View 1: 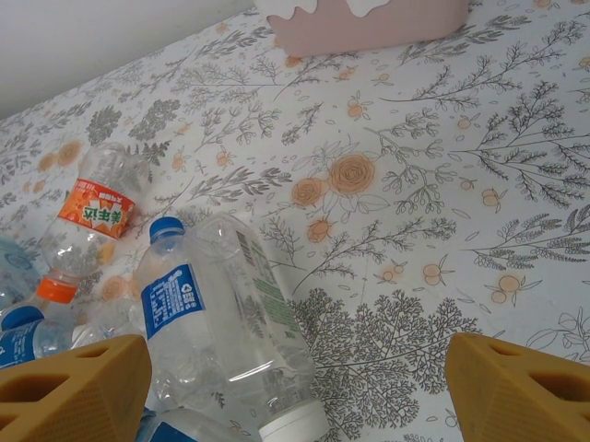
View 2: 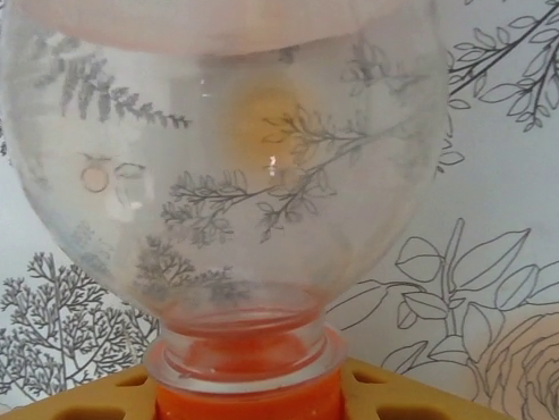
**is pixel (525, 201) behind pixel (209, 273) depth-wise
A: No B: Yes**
B

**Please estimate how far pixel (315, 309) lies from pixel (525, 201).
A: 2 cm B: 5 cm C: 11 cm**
B

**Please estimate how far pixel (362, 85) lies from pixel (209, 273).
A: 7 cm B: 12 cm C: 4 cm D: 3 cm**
C

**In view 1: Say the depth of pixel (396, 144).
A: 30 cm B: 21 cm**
A

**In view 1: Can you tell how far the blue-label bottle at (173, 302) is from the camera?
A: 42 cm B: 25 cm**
B

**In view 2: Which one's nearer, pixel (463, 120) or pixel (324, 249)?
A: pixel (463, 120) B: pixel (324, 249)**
B

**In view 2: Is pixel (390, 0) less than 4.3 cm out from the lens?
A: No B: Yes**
A

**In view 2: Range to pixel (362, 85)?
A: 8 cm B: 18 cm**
A

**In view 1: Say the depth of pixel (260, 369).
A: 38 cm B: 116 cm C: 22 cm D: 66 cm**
C

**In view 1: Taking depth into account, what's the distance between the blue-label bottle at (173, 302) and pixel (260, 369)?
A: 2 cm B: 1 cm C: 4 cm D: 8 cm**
D

